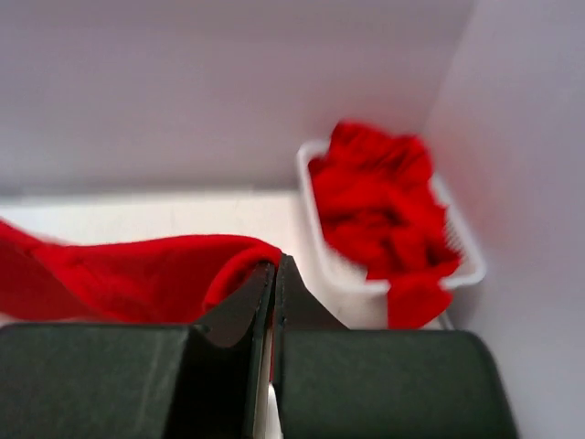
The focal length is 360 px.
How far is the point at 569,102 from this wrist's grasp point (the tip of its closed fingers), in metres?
0.46

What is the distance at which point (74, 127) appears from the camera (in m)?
0.63

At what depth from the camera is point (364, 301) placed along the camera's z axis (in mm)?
592

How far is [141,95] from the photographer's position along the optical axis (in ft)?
2.00

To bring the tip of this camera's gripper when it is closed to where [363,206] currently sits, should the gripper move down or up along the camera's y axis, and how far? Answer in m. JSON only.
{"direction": "up", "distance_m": 0.050}

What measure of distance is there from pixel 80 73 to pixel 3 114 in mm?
162

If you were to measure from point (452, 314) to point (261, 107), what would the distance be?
52.2cm

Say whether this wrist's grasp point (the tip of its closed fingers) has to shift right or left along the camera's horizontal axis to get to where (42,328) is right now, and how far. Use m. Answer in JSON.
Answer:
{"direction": "left", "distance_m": 0.017}

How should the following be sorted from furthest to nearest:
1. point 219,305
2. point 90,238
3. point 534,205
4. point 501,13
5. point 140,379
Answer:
point 90,238
point 501,13
point 534,205
point 219,305
point 140,379

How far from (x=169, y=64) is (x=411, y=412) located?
2.131ft

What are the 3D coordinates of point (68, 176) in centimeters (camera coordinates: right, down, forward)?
(-44.8, -9.8, 70.7)

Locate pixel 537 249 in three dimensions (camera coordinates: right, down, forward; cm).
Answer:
(32.6, 3.2, 47.2)

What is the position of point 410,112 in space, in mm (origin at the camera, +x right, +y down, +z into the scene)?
(235, -225, 711)

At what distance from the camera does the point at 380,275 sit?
600 mm

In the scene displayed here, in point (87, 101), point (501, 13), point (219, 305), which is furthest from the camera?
point (87, 101)

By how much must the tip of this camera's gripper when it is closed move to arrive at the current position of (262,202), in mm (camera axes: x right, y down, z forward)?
(-57, -64, 609)

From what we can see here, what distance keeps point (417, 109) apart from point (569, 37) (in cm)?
30.5

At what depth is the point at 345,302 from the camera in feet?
1.98

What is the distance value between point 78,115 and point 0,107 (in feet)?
0.38

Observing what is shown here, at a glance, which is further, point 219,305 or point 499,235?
point 499,235

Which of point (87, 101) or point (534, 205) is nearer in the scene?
point (534, 205)

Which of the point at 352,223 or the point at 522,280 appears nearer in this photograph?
the point at 522,280

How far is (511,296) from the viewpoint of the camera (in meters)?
0.52

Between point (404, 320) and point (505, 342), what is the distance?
0.16 m

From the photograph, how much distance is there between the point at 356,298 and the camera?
59.3cm

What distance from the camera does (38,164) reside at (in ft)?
2.22

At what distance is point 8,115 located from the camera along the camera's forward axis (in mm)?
600
